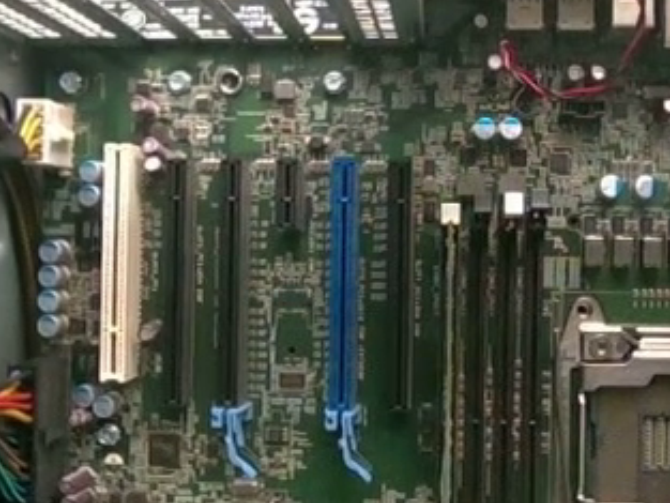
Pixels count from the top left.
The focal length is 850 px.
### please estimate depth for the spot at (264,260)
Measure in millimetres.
324 mm

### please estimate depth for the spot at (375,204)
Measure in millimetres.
318 mm

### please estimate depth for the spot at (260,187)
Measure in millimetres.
323 mm

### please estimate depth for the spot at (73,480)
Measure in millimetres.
324 mm

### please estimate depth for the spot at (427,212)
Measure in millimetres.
315 mm

